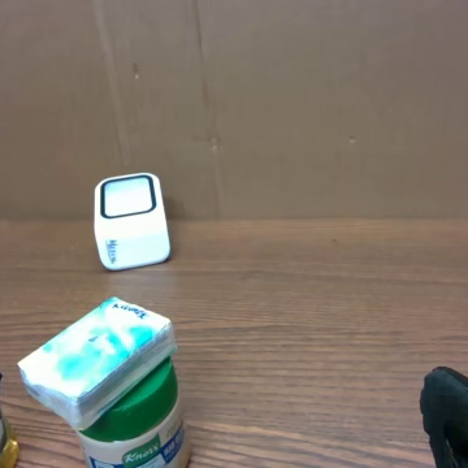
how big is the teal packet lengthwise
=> It comes to about 0.074 m.
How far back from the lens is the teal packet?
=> It's 0.223 m away.
